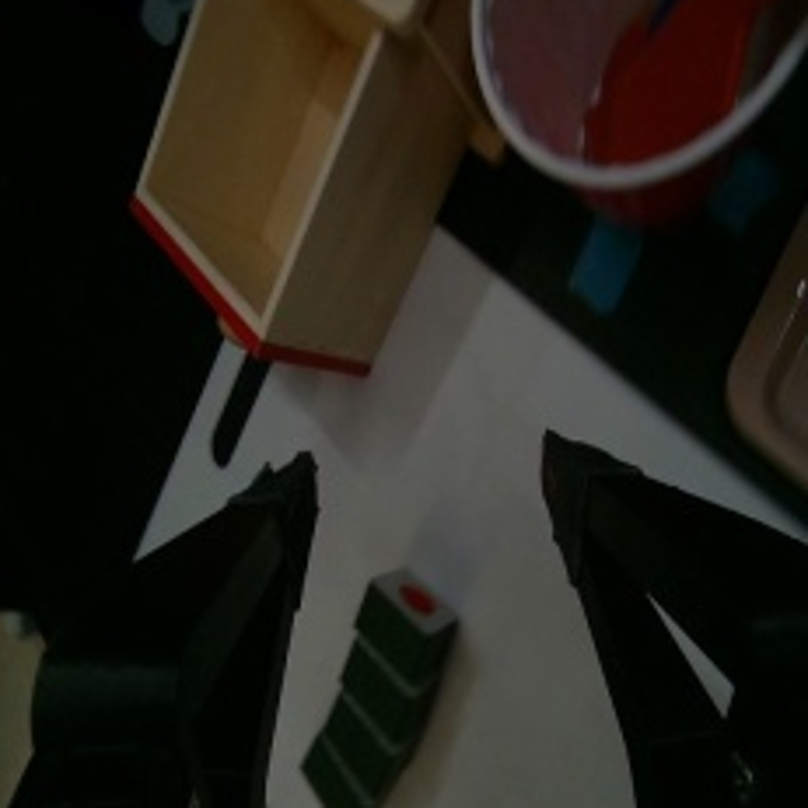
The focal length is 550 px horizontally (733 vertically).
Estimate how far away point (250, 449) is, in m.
0.358
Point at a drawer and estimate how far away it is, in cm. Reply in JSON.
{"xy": [302, 166], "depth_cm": 34.7}
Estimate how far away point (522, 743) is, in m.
0.257
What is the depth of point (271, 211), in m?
0.356
